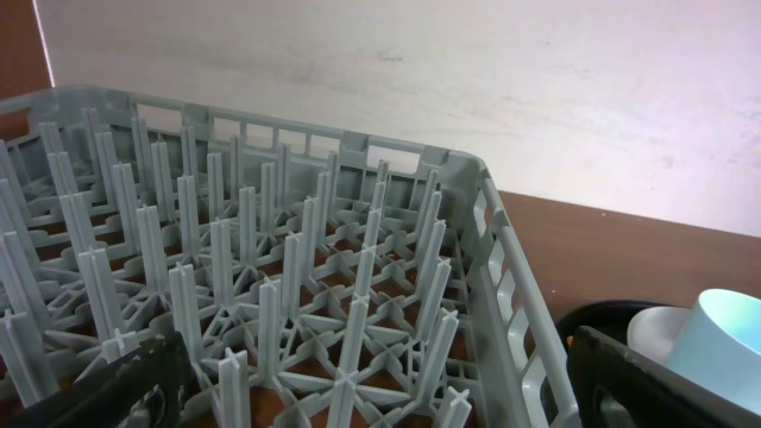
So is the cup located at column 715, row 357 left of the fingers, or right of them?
right
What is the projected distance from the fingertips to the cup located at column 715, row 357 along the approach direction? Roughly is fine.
0.12 m
